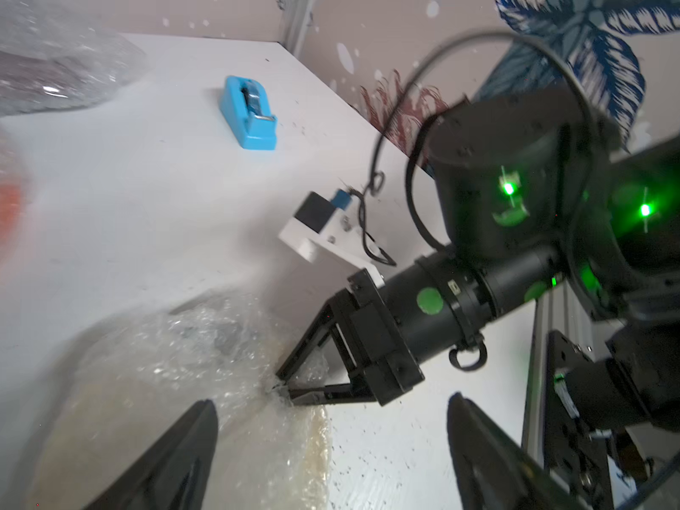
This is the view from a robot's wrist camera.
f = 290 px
Could you estimate how far the point at (368, 361) is from the camera?
=> 171 mm.
How far does the point at (610, 455) lie from the point of view of this shot?
=> 322 mm.
Find the distance between the point at (24, 82) and the camera.
=> 232 mm.
Does the gap between the lens and the point at (155, 94) exceed 200 mm?
=> Yep.
Compare the depth of the point at (586, 107) and the point at (529, 461); which is closer to the camera?
=> The point at (529, 461).
